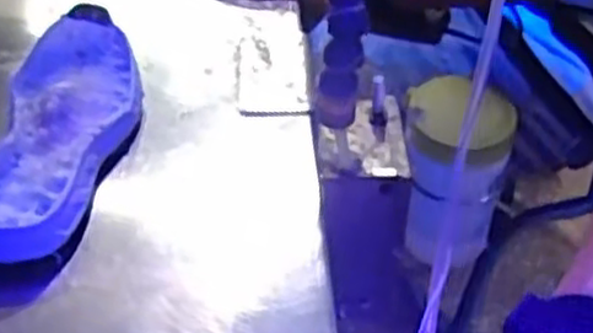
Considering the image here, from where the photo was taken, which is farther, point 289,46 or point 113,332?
point 289,46

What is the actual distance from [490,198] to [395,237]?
0.240ft

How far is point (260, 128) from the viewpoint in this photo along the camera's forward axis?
1.785ft

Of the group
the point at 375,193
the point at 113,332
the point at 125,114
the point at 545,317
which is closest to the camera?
the point at 545,317

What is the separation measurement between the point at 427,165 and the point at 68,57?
249mm

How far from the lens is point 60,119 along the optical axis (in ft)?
1.69

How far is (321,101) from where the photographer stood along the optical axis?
547mm

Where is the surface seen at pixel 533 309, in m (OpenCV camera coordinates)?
(0.092, 0.055, 0.339)

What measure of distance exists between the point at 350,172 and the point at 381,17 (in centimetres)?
17.9

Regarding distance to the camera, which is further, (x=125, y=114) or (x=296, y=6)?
(x=296, y=6)

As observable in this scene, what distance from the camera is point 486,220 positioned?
25.14 inches

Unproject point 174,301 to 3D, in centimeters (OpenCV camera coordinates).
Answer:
(-6.1, 6.8, 44.2)

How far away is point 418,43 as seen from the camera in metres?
0.75

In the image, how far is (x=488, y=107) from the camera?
0.59 meters

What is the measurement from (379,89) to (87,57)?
20.3 cm

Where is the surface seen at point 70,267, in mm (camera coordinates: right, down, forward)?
(-116, 52, 454)

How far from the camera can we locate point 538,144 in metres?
0.80

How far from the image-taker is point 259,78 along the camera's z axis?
1.881 feet

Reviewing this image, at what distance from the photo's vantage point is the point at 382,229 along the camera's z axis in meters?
0.62

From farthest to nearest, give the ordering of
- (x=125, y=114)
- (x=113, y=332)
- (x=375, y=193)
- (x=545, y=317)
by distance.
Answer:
(x=375, y=193), (x=125, y=114), (x=113, y=332), (x=545, y=317)

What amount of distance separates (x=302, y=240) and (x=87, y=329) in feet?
0.40

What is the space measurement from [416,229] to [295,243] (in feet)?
0.67

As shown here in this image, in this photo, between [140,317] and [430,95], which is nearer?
[140,317]
